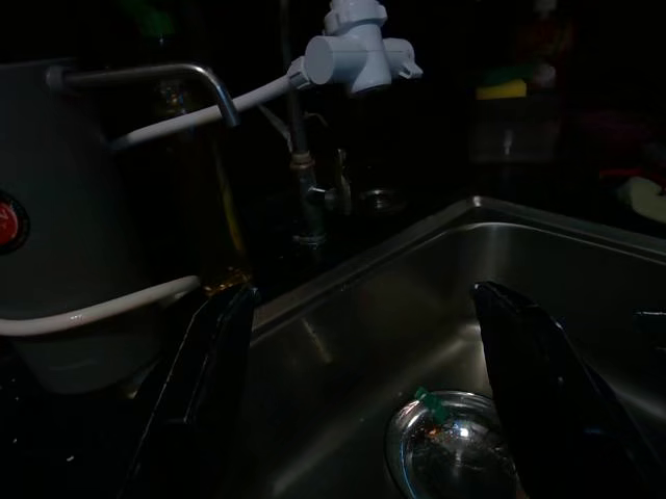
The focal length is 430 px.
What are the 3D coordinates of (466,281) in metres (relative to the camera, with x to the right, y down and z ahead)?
(0.185, 0.048, 0.585)

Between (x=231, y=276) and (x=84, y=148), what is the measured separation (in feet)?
0.615

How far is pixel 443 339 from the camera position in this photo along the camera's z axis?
60.0 centimetres

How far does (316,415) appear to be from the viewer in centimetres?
50.0

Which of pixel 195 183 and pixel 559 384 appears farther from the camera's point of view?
pixel 195 183

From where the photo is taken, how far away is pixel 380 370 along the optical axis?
1.806 feet

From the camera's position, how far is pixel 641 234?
18.67 inches

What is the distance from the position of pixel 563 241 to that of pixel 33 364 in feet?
1.850

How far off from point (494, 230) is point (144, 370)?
44.8cm

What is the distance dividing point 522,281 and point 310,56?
1.404 feet

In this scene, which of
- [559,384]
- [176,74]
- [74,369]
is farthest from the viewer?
[74,369]

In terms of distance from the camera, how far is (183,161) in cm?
36.8

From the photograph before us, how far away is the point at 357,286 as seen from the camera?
19.66 inches

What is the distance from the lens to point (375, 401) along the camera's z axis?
0.535 metres

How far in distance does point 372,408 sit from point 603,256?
12.99 inches

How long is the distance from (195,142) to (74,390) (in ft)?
0.760

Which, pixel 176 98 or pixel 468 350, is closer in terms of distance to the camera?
pixel 176 98

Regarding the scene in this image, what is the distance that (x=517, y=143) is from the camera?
657 millimetres

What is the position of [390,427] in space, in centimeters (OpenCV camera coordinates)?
(6.2, 19.4, 45.2)

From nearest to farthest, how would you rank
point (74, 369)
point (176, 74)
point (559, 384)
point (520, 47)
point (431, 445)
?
point (559, 384) → point (176, 74) → point (74, 369) → point (431, 445) → point (520, 47)

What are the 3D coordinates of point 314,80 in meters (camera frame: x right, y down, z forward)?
(-0.012, -0.111, 0.285)

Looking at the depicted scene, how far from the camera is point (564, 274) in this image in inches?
20.67

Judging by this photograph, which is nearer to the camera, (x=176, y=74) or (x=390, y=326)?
(x=176, y=74)
